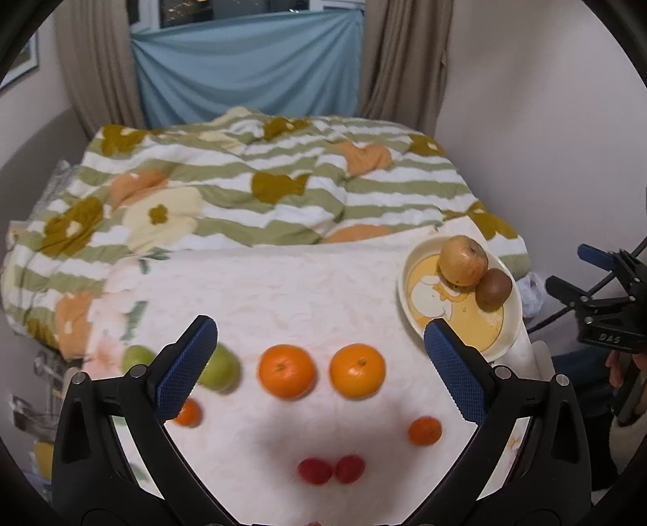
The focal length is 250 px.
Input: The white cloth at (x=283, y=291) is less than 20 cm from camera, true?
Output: No.
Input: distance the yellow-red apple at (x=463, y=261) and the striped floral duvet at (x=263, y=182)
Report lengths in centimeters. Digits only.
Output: 57.5
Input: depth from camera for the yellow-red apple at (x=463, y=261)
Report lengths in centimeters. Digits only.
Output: 27.9
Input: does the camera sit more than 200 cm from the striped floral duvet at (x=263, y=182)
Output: No.
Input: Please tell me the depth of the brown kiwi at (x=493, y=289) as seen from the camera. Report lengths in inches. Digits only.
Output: 10.9
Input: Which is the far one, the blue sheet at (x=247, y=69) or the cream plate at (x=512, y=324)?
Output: blue sheet
